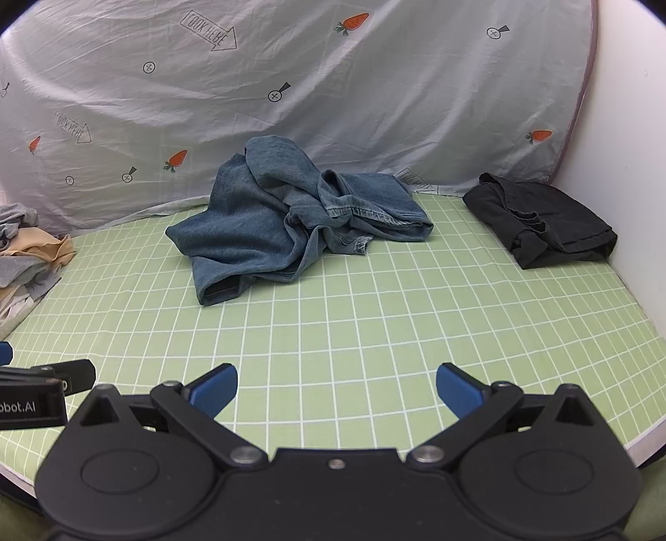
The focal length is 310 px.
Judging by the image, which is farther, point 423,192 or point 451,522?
point 423,192

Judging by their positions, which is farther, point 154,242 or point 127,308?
point 154,242

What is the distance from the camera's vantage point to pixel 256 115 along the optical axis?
1.812 feet

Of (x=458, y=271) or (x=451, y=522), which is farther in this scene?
(x=458, y=271)

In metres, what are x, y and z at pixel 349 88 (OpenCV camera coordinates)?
(0.019, -0.405, 0.525)

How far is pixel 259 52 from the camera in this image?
453 mm

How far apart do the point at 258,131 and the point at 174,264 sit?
32.3 cm

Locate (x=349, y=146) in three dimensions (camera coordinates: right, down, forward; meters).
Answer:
(0.022, -0.312, 0.617)

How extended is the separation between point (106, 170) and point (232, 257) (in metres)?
0.453

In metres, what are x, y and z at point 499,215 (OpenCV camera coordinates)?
(0.305, -0.145, 0.523)

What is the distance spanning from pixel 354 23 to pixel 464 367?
2.027 ft

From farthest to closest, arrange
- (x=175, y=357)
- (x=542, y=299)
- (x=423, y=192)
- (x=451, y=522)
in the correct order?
1. (x=423, y=192)
2. (x=542, y=299)
3. (x=175, y=357)
4. (x=451, y=522)

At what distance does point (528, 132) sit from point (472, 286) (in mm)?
414

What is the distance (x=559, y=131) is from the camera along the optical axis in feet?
1.665

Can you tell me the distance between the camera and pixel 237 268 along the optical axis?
432 millimetres

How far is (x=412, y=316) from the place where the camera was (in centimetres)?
40.7

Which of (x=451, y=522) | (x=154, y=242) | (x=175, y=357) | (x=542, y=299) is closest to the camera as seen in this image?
(x=451, y=522)

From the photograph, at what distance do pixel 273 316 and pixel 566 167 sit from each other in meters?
0.765

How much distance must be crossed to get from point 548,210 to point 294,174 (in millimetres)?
542

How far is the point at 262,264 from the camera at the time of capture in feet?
1.460

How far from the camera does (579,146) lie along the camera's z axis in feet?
1.690

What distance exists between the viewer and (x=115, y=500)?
35mm

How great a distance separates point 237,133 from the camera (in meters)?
0.573
